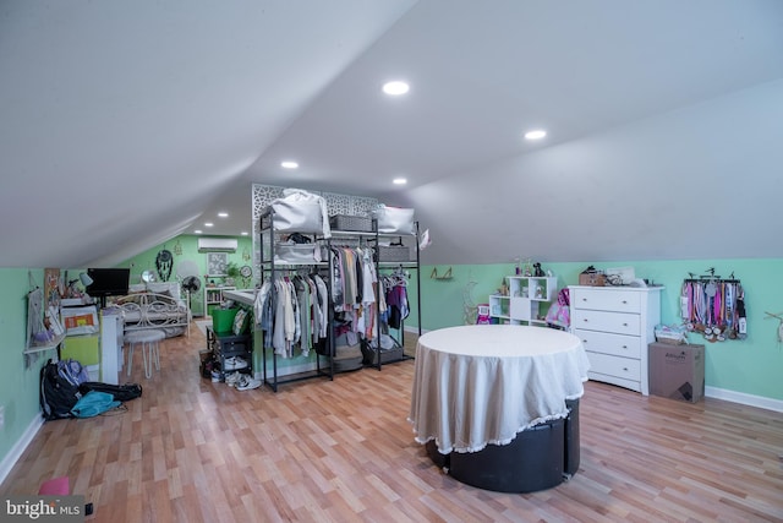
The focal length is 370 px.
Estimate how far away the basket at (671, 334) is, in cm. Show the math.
Opposite edges: (654, 334), (687, 336)
Real span ≈ 32.6 cm
Span in pixels = √((687 - 654)² + (336 - 334)²) = 33 px
Depth = focal length × real span / span in pixels = 370 × 32.6 / 33 = 365.5 cm
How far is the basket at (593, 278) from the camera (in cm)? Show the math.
Opposite edges: (578, 279), (605, 279)
Real span ≈ 30.7 cm
Span in pixels = 605 - 578 = 27 px
Depth = focal length × real span / span in pixels = 370 × 30.7 / 27 = 420.7 cm
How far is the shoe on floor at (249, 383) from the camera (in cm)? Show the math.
Opposite edges: (235, 383), (261, 383)
Real span ≈ 28.7 cm
Span in pixels = 261 - 235 = 26 px
Depth = focal length × real span / span in pixels = 370 × 28.7 / 26 = 408.4 cm
